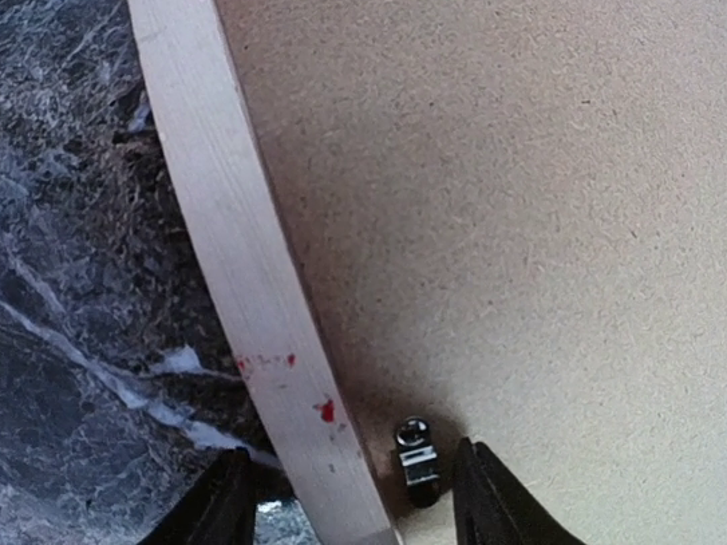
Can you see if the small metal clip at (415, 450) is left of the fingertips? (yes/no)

no

